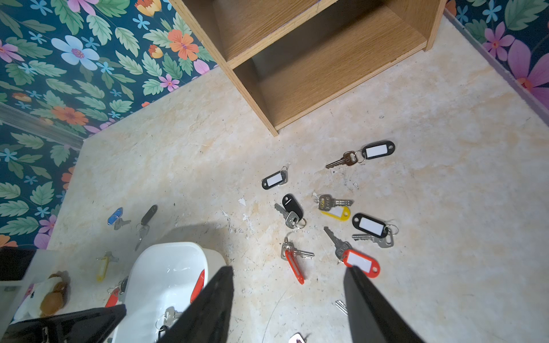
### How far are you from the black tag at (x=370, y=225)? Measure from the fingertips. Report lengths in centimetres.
21.7

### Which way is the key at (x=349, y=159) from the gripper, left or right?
right

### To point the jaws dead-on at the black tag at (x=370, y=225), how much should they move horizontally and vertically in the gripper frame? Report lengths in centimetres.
12.2 right, then 10.2 down

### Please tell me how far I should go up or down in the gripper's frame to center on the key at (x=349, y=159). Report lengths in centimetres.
4.3 down

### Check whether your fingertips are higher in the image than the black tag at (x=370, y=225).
no

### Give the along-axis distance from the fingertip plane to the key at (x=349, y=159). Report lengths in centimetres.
23.1

